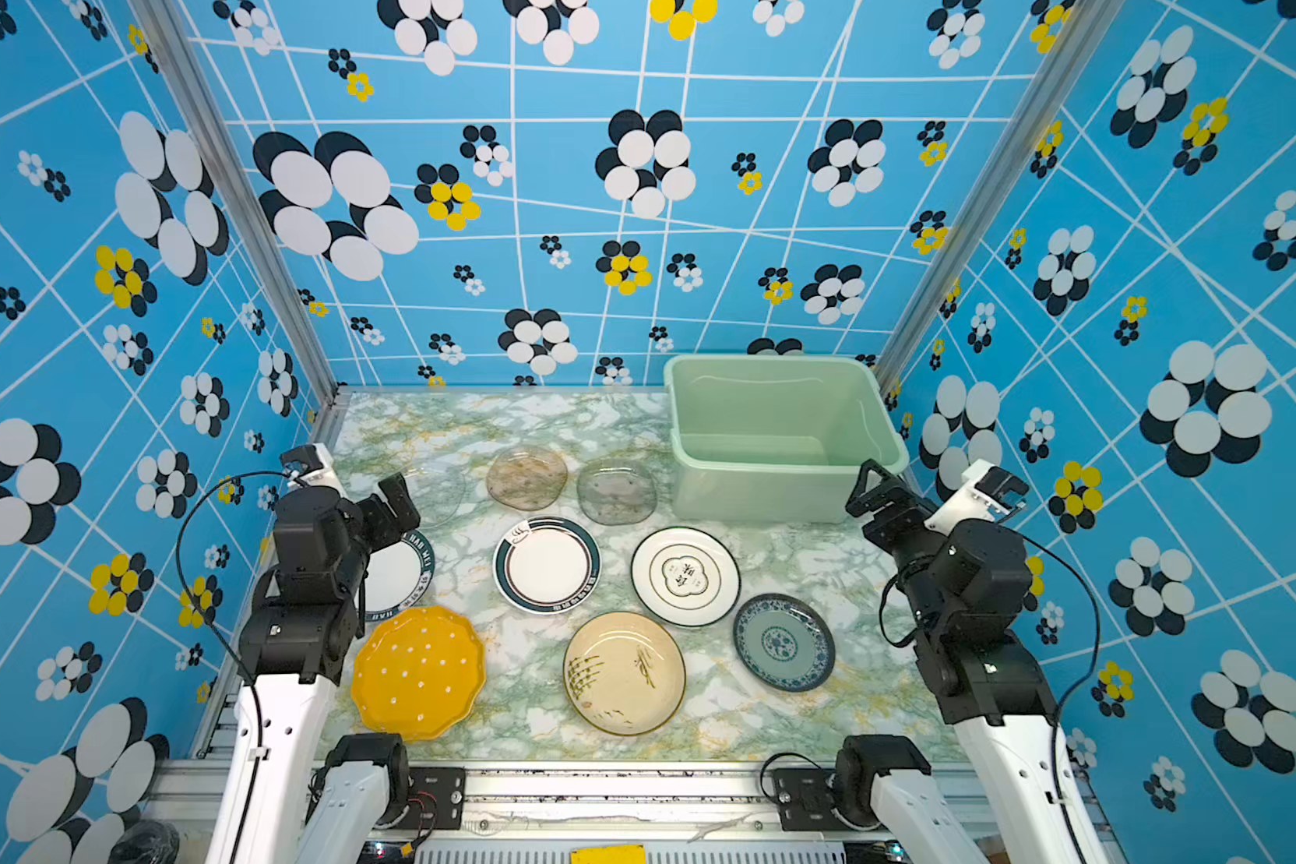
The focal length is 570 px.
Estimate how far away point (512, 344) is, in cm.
119.3
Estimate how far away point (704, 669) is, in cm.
86.3
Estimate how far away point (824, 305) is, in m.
1.11
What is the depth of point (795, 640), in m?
0.88
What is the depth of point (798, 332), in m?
1.14
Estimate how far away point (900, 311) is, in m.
1.11
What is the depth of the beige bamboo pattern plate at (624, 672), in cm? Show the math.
True span: about 17.9 cm
Endpoints: (563, 672), (686, 672)
Apparent span = 686 - 563 = 123 px
Distance from the camera = focal length * true span / apparent span = 570 * 17.9 / 123 = 83.0 cm
